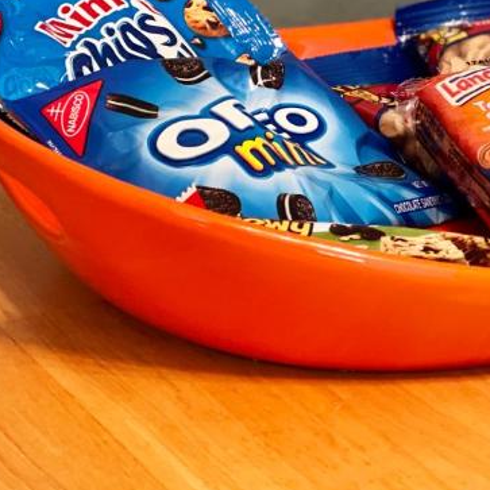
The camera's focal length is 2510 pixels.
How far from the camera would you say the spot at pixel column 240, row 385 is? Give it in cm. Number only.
87.5
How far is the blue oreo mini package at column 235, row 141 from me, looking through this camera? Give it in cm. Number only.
91.1
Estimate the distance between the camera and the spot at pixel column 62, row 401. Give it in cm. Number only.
86.5
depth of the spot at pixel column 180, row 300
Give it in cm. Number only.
86.4
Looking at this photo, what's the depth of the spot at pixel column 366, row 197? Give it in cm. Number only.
92.0
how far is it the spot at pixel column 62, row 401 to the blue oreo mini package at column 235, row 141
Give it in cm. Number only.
11.2
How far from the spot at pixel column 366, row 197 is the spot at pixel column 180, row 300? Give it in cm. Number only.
8.7
